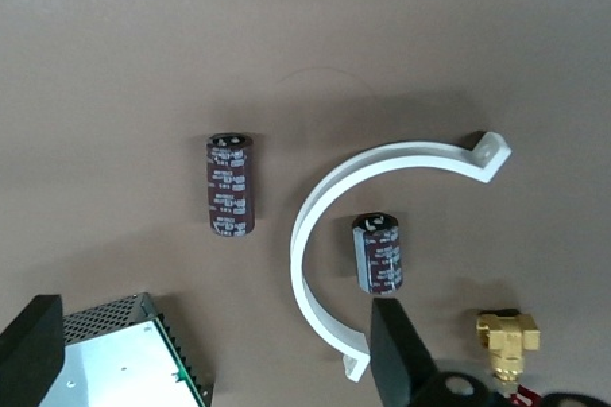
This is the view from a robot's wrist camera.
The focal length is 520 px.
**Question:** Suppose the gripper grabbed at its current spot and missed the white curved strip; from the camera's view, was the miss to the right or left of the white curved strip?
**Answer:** left

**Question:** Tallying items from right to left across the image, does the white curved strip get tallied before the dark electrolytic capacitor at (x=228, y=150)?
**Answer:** yes

